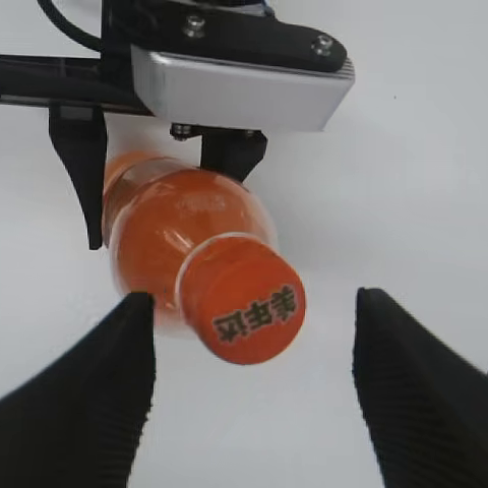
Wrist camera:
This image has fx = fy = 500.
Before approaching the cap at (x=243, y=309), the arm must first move 0.004 meters to the left and 0.005 meters up.
